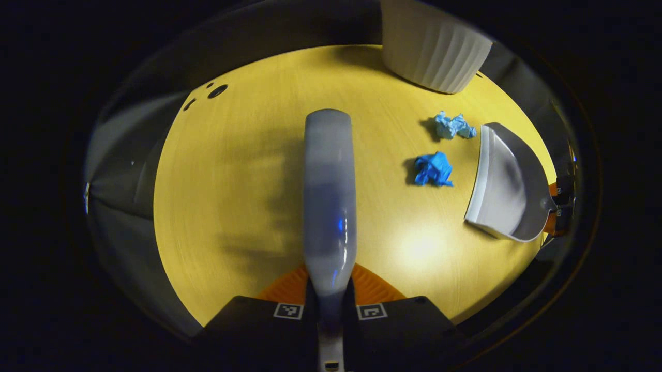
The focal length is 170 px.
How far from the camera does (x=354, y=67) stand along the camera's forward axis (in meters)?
0.253

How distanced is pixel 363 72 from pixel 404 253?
0.348m

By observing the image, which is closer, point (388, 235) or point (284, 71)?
point (388, 235)

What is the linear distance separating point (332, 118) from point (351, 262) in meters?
0.127

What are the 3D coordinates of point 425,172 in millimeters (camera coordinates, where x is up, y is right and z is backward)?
(19, 98, -150)

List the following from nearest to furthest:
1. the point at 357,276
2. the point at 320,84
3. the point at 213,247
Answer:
the point at 357,276
the point at 213,247
the point at 320,84

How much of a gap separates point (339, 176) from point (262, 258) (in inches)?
4.79

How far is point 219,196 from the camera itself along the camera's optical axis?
0.170 meters

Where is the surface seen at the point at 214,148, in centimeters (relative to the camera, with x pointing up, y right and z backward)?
(6.8, -17.4, -19.7)

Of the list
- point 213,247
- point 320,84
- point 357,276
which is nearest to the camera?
point 357,276

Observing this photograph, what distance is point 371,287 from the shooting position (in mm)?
92

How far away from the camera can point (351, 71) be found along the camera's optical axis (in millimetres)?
247

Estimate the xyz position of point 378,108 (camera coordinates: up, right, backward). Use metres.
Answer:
(0.132, 0.069, -0.206)

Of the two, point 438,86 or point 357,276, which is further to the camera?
point 438,86

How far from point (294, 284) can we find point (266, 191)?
0.366ft

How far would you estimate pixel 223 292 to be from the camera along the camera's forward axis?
0.130 m

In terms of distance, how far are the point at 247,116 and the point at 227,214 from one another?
6.72 inches

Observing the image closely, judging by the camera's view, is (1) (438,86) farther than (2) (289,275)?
Yes

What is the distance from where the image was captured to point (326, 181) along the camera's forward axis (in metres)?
0.112

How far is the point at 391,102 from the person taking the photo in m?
0.210

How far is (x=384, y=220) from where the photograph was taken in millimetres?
154

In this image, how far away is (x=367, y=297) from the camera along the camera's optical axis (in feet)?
0.264

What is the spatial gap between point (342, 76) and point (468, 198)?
0.302 m
